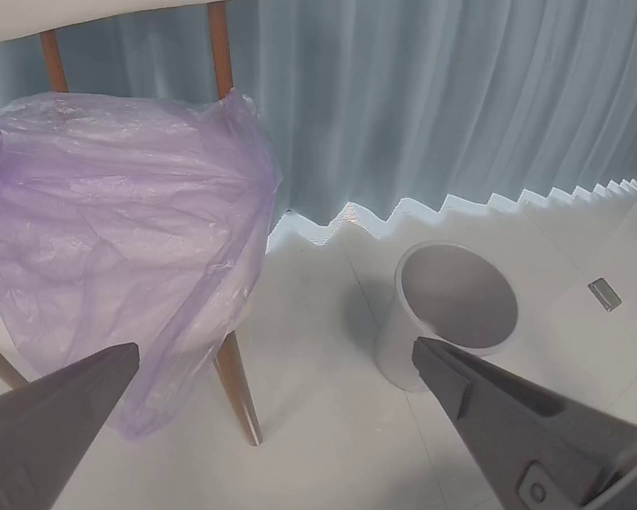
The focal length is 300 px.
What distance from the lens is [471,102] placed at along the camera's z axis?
69.9 cm

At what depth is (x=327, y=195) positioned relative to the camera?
77.4 centimetres

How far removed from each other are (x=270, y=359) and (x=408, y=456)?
324mm

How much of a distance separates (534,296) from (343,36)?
0.855m

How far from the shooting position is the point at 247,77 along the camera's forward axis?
1.678 ft

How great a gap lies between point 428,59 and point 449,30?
15.6 centimetres

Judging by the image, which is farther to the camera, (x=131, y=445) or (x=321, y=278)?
(x=321, y=278)

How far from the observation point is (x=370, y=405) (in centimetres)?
55.8

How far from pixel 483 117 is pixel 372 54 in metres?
0.421

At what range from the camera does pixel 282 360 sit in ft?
2.009

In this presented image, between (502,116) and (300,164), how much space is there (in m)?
0.643

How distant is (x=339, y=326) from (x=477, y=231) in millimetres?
609

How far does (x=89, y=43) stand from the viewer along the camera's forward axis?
37.0 cm

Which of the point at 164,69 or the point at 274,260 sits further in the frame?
the point at 274,260

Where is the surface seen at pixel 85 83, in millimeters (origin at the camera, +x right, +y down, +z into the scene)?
(-474, -340, 419)

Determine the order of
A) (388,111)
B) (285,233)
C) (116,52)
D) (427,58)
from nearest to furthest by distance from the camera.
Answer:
(116,52)
(427,58)
(388,111)
(285,233)

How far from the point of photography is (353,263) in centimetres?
81.6

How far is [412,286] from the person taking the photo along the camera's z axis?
1.997 ft

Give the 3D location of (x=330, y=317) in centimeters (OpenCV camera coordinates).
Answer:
(2.9, 14.5, 69.4)

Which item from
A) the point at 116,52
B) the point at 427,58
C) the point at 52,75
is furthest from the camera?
the point at 427,58

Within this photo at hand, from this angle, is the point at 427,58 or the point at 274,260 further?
the point at 274,260

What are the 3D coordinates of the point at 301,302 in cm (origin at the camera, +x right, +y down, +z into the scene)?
(-3.8, 11.5, 71.6)

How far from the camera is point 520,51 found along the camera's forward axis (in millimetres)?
624
